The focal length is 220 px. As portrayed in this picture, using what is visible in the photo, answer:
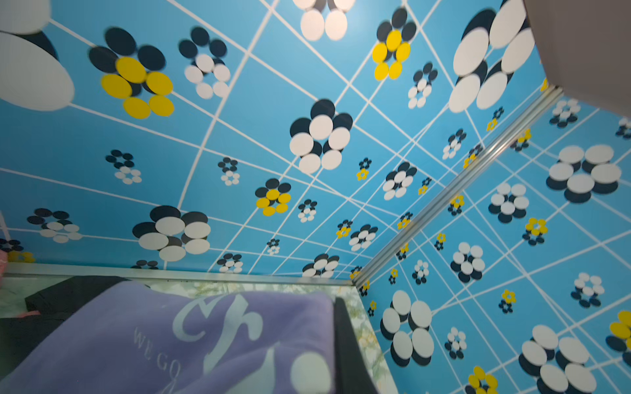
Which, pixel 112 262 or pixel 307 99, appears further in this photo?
pixel 112 262

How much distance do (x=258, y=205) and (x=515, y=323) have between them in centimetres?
75.3

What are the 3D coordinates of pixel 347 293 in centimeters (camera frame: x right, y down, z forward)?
(8.7, 41.4, 90.0)

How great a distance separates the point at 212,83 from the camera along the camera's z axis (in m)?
0.369

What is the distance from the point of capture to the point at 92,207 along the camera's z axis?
425 mm

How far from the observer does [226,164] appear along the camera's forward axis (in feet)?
1.534

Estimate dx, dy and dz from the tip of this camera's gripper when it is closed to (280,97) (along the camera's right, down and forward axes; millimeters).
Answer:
(-87, -209, 327)

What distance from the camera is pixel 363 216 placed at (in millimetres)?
748

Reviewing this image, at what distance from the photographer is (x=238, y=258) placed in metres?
0.659

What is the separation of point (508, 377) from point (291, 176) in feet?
2.474

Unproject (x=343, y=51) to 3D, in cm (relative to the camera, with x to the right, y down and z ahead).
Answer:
(3.1, -23.3, 41.1)

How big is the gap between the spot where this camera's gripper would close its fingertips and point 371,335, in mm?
885

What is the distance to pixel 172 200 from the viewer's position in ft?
1.561

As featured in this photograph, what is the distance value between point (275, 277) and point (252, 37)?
25.87 inches

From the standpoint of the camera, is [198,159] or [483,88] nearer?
[198,159]

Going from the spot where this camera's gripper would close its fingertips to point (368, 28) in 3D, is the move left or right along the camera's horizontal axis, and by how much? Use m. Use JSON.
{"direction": "right", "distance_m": 0.077}

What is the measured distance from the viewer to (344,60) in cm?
42.1

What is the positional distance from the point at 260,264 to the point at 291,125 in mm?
451

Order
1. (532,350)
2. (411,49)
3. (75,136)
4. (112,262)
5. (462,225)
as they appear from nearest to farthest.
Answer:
(75,136)
(411,49)
(112,262)
(532,350)
(462,225)

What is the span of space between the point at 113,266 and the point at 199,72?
1.614ft

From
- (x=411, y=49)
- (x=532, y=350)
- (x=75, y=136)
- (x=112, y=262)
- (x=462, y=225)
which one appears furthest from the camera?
(x=462, y=225)

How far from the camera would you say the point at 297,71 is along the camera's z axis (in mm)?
404

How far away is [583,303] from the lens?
0.522 metres

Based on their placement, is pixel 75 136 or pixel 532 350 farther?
pixel 532 350

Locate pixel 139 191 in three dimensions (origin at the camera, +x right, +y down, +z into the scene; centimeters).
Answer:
(-37.5, 1.3, 43.9)

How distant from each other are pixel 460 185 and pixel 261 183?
682 millimetres

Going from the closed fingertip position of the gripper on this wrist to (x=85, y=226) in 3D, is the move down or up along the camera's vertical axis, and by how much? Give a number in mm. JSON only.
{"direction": "down", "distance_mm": 26}
